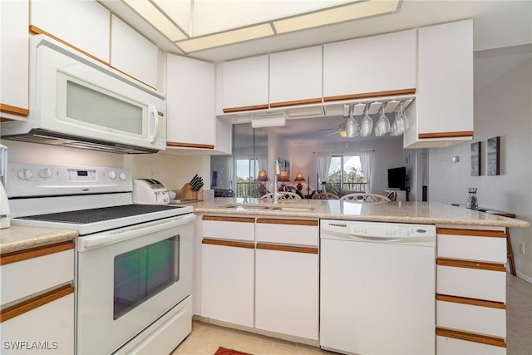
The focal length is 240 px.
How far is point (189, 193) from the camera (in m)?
2.297
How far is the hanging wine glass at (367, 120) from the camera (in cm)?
181.5
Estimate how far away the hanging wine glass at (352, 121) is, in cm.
186.6
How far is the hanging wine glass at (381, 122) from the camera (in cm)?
181.2
